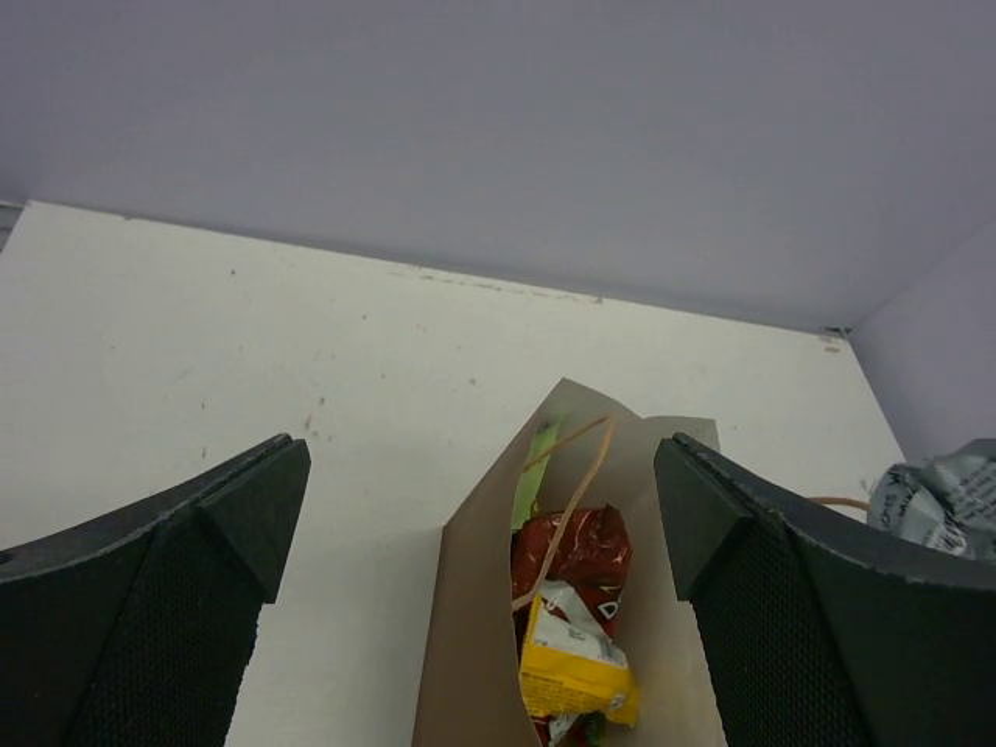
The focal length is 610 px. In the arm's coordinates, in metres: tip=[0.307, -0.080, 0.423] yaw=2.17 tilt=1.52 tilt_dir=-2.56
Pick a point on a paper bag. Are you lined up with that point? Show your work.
Paper bag: at (472, 707)
Going straight down, the gripper lands at: (315, 735)
Error right in the picture ~ 0.068 m
Error up in the picture ~ -0.008 m, ignoring height (the point only appears above the landing spot because of the viewpoint)
Picture right, in the arm's axes = (cos(yaw), sin(yaw)) = (cos(2.17), sin(2.17)) = (-0.564, 0.826)
Picture up, in the arm's axes = (-sin(yaw), cos(yaw)) = (-0.826, -0.564)
Move = error right * picture right + error up * picture up = 0.068 * (-0.564, 0.826) + (-0.008) * (-0.826, -0.564) = (-0.032, 0.061) m
Goal = tip + move = (0.307, -0.080) + (-0.032, 0.061) = (0.275, -0.019) m
Distance to move = sqrt((-0.032)**2 + 0.061**2) = 0.069 m
Lined up (within 0.02 m)? 0.069 >= 0.02, so no
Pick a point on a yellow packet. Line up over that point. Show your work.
Yellow packet: at (571, 669)
Going straight down, the gripper lands at: (315, 735)
Error right in the picture ~ 0.123 m
Error up in the picture ~ 0.012 m
Picture right, in the arm's axes = (cos(yaw), sin(yaw)) = (cos(2.17), sin(2.17)) = (-0.564, 0.826)
Picture up, in the arm's axes = (-sin(yaw), cos(yaw)) = (-0.826, -0.564)
Move = error right * picture right + error up * picture up = 0.123 * (-0.564, 0.826) + 0.012 * (-0.826, -0.564) = (-0.079, 0.095) m
Goal = tip + move = (0.307, -0.080) + (-0.079, 0.095) = (0.228, 0.015) m
Distance to move = sqrt((-0.079)**2 + 0.095**2) = 0.124 m
Lined up before moving (within 0.02 m)? 0.124 >= 0.02, so no
